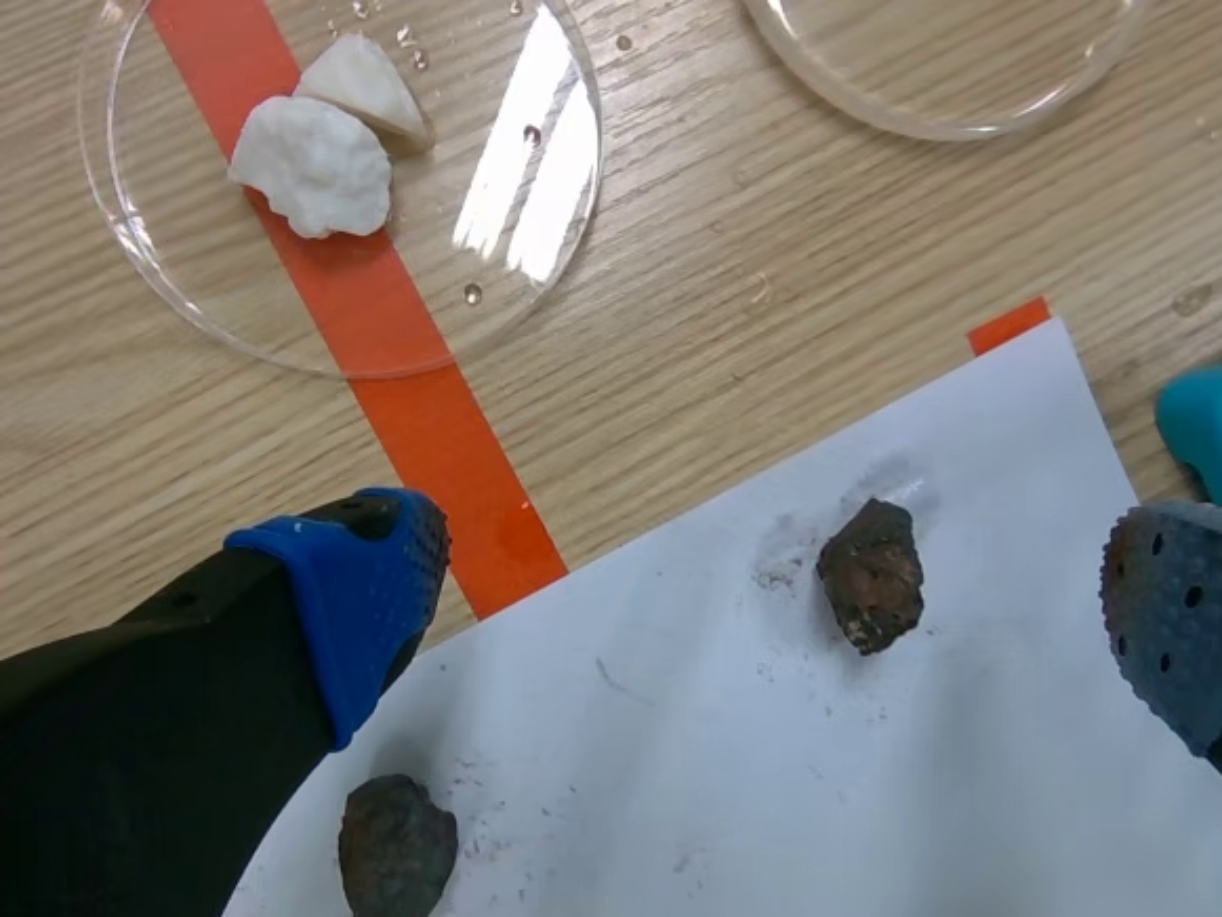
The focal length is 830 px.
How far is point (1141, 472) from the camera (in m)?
0.179
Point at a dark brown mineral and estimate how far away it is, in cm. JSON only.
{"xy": [869, 573], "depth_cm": 15.5}
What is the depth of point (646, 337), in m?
0.165
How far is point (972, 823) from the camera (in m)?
0.175
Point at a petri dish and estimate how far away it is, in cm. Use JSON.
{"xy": [505, 232], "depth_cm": 16.1}
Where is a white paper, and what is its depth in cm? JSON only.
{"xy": [842, 842], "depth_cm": 17.1}
